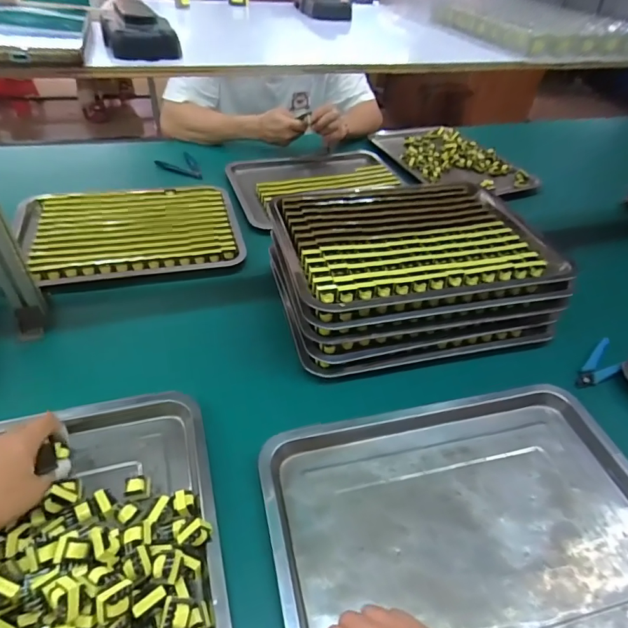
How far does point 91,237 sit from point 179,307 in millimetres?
199

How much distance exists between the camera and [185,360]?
0.77 m

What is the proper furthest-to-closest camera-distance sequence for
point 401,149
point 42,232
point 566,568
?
1. point 401,149
2. point 42,232
3. point 566,568

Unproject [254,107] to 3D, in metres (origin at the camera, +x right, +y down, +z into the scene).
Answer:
(-0.168, -0.584, 1.207)

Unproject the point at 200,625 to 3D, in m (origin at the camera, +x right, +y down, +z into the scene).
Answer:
(-0.088, 0.242, 0.332)

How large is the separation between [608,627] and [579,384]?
0.30 metres

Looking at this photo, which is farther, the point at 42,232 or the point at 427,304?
the point at 42,232

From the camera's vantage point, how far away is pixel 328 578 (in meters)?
0.38

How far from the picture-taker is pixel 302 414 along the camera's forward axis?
78.3cm

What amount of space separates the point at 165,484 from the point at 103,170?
879 millimetres

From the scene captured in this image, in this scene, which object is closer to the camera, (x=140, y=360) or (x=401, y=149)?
(x=140, y=360)

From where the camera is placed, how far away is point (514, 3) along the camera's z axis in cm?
66.7

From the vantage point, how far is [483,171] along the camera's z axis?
1.14m

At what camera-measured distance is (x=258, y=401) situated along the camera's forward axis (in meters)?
0.79

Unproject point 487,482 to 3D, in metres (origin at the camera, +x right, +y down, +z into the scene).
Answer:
(0.187, 0.180, 0.457)

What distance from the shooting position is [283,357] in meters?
0.79

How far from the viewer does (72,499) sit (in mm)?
398

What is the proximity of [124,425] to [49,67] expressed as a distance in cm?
35.0

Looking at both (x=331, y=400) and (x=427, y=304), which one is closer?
(x=427, y=304)

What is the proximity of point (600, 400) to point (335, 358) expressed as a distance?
367 millimetres

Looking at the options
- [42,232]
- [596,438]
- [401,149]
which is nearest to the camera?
[596,438]

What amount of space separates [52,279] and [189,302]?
212mm

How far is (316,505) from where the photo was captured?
0.43 m
